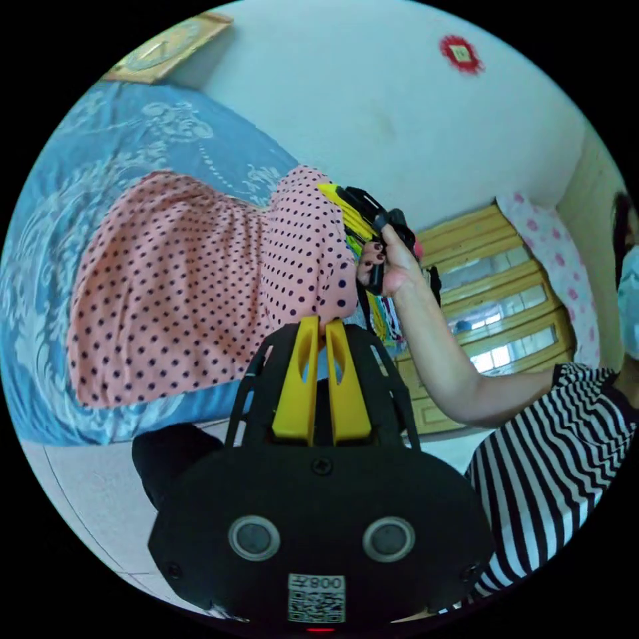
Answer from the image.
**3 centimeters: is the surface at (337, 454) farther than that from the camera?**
yep

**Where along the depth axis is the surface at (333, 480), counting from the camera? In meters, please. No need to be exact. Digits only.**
0.04

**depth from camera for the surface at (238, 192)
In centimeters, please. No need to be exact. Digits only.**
24

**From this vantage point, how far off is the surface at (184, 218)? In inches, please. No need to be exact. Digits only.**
6

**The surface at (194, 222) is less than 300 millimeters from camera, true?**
yep

